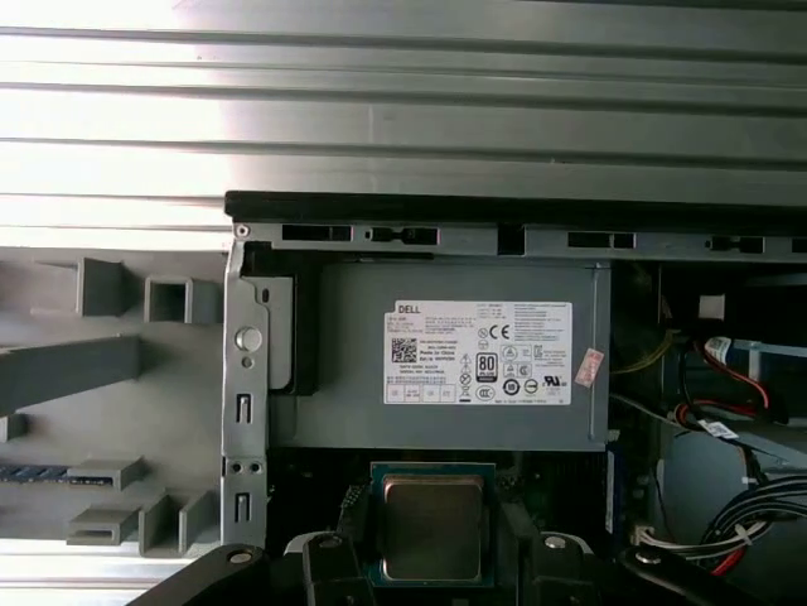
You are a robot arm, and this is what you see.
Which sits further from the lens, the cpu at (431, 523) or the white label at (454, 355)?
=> white label
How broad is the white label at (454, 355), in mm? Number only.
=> 43
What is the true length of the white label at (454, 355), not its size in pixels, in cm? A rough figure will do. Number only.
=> 8
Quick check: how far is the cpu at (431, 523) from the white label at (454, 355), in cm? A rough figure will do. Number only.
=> 7
